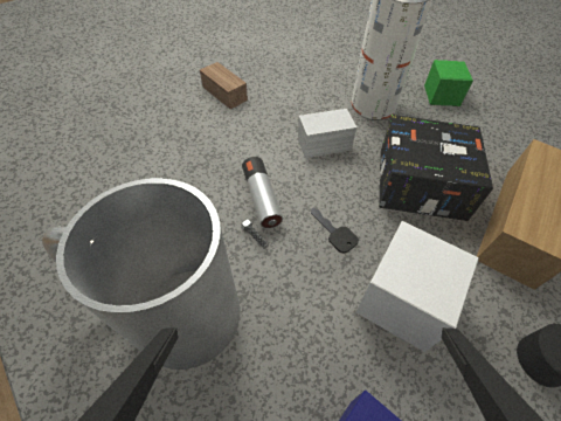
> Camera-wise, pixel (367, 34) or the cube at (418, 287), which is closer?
the cube at (418, 287)
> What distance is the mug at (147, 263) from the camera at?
~25.3 cm
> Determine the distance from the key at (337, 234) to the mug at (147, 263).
~15.3 cm
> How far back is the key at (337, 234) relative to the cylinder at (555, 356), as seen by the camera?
~8.6 cm
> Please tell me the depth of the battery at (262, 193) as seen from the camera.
~31.1 cm
